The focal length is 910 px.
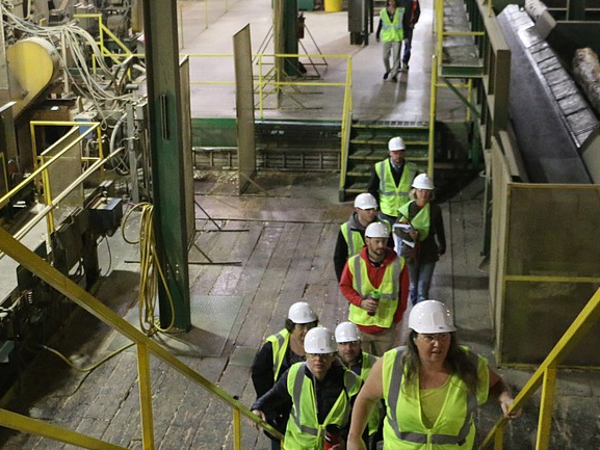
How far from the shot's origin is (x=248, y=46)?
1286cm

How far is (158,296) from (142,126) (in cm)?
377

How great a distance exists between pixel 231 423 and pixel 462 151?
23.7 feet

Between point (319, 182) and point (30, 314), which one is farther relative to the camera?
point (319, 182)

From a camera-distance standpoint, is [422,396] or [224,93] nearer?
[422,396]

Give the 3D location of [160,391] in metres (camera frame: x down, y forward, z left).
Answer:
(1.49, 8.12, 1.24)

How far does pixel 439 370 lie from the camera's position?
4.36 metres

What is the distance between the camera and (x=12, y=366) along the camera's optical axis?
786 cm

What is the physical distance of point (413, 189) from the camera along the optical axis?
833 cm

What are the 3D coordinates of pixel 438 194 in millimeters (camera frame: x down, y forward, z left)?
(-438, 13357, -1944)

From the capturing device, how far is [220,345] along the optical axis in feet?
29.6

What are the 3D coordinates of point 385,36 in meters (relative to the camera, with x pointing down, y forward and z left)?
(-3.17, 15.53, -1.42)

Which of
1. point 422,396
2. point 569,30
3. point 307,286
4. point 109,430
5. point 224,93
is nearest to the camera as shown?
point 422,396

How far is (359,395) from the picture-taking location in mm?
4700

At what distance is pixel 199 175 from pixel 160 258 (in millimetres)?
5416

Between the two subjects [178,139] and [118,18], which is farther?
[118,18]

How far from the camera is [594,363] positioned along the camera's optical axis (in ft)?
28.2

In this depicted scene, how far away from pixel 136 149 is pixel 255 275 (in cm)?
281

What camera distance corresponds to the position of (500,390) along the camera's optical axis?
15.3 ft

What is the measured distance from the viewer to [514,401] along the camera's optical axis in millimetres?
4321

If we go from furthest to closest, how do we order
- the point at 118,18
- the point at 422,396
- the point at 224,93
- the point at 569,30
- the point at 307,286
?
the point at 118,18 → the point at 224,93 → the point at 569,30 → the point at 307,286 → the point at 422,396

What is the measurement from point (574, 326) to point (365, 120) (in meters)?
10.6

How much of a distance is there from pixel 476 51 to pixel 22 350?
31.5ft
